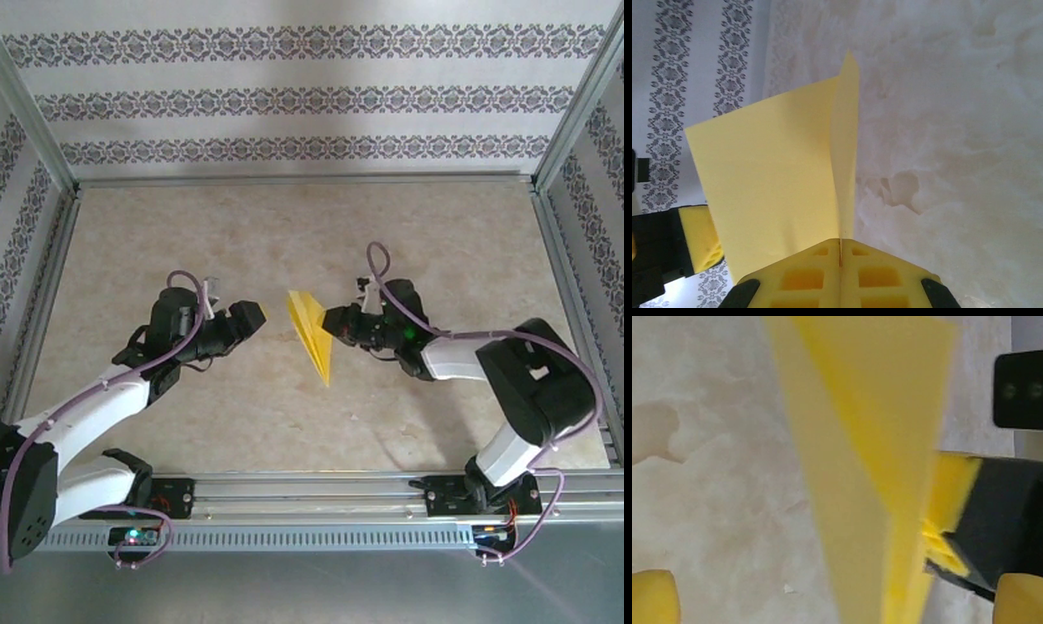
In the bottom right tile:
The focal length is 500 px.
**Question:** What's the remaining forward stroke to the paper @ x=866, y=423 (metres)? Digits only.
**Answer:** 0.077

